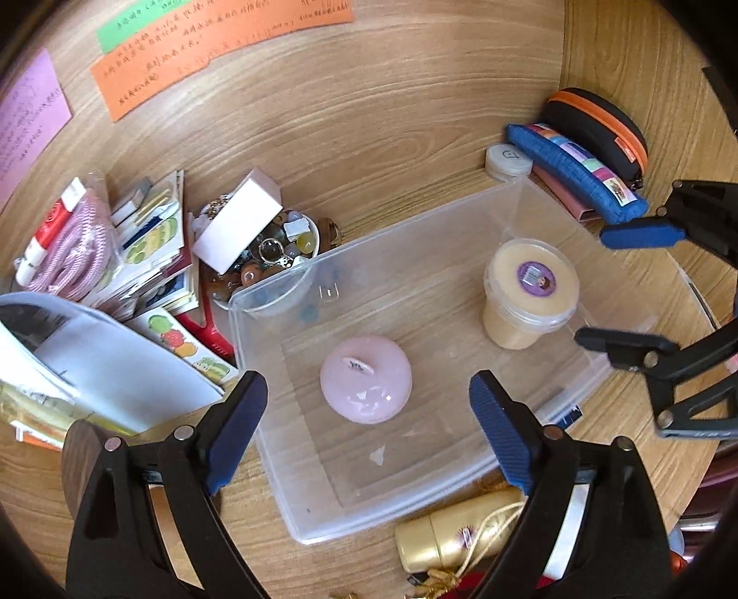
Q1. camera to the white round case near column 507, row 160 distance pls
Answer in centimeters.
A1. around 29.6 cm

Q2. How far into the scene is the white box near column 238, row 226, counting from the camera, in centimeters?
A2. around 17.9 cm

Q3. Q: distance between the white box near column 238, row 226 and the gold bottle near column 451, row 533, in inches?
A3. around 9.7 in

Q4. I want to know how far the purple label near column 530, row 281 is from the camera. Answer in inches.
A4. around 6.3 in

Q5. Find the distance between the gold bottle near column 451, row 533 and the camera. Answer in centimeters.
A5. around 12.1 cm

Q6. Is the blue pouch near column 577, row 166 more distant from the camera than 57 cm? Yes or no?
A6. no

